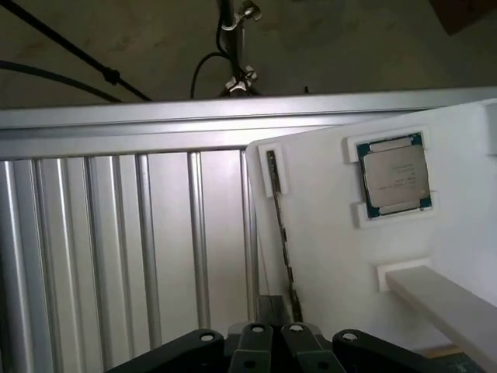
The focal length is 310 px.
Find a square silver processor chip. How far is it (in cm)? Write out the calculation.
Pixel: (396, 172)
Endpoints: (364, 180), (427, 171)
Size in the image = √((427 − 364)² + (180 − 171)²) = 64 px
Actual size ≈ 4.3 cm
Distance = focal length × actual size / size in the image = 310 × 4.3 / 64 = 20.8 cm
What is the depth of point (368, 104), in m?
0.23
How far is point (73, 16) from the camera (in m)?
1.03
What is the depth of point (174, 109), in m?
0.23
